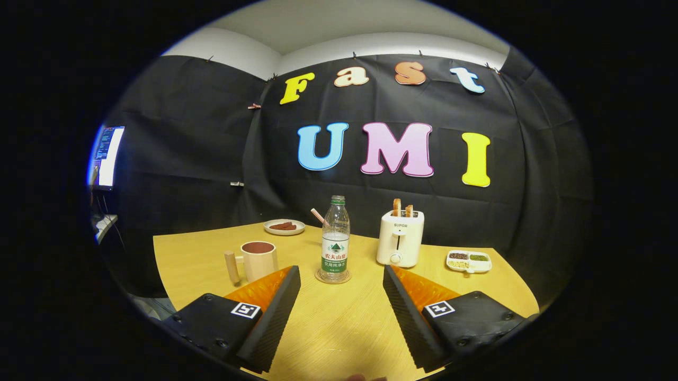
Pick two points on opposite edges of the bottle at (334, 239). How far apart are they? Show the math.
Physical size ~ 5.8 cm
Edge pixels: (322, 239), (349, 239)
Size in pixels = 349 - 322 = 27 px
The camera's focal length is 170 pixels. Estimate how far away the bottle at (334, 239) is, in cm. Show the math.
Depth = focal length * physical size / size in pixels = 170 * 5.8 / 27 = 36.5 cm
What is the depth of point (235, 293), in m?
0.08
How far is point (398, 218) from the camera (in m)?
0.45
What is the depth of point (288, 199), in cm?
102.9
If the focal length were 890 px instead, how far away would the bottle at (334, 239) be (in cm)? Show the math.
Depth = focal length * physical size / size in pixels = 890 * 5.8 / 27 = 191.2 cm
